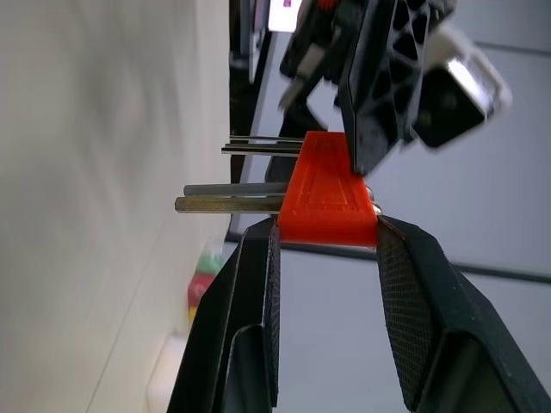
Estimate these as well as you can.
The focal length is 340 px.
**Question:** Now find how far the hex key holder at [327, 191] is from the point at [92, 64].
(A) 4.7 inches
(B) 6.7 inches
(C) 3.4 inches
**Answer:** B

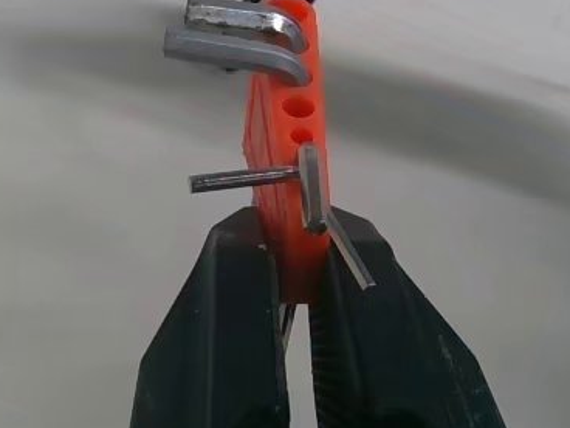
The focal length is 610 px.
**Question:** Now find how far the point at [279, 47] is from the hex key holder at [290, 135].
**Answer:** 0.5 inches.

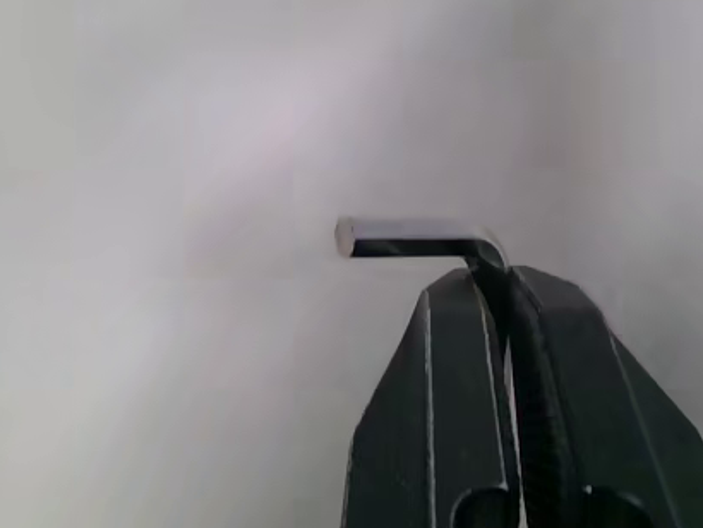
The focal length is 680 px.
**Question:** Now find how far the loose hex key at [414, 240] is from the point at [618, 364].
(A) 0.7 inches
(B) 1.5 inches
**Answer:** B

